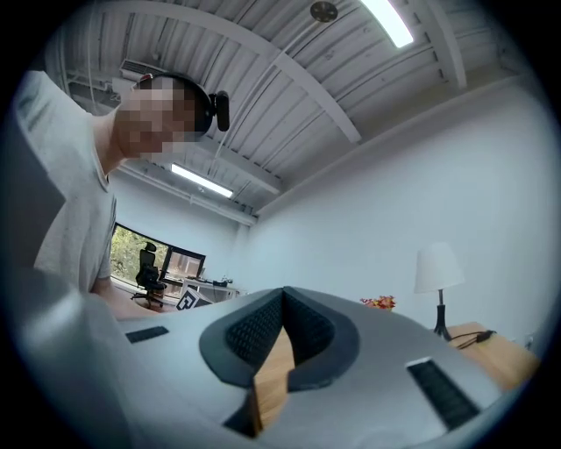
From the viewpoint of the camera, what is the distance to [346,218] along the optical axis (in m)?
1.428

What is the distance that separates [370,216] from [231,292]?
2.661m

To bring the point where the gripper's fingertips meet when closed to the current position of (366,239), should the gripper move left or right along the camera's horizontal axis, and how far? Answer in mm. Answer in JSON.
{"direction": "right", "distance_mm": 846}

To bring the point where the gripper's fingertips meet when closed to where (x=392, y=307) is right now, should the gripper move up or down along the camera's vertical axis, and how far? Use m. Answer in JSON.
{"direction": "down", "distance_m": 0.306}

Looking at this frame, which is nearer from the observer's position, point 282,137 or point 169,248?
point 282,137

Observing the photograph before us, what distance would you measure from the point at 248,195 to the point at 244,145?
57.62 inches

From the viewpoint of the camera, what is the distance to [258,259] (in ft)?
8.750

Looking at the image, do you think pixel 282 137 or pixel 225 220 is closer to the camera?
pixel 282 137

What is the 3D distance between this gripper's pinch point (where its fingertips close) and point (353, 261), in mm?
1340

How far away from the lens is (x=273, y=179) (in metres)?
2.674

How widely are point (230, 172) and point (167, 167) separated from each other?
1576mm

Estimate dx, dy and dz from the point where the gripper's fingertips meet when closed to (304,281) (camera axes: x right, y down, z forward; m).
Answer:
(0.304, 0.683, 1.463)

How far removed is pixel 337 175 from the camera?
177.7 cm

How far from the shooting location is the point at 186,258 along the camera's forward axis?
9.721ft

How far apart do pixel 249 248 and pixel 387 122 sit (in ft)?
11.473

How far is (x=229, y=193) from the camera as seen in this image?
2312mm

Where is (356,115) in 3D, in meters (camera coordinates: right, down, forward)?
(1.000, -1.427, 1.325)

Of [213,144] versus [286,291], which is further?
[213,144]

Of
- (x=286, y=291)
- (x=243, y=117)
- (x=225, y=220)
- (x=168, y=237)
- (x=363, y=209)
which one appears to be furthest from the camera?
(x=225, y=220)

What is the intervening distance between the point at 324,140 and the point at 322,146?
103mm

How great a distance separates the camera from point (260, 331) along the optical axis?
2.85 inches

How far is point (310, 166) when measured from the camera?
85.64 inches

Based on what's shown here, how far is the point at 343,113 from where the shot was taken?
45.35 inches

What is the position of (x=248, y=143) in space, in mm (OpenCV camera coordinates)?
(-562, -1374, 2054)

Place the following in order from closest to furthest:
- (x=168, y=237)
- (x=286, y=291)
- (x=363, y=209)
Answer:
(x=286, y=291) → (x=363, y=209) → (x=168, y=237)

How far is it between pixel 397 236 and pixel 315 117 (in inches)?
70.62

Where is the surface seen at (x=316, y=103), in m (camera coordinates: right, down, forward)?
(0.459, -1.572, 1.353)
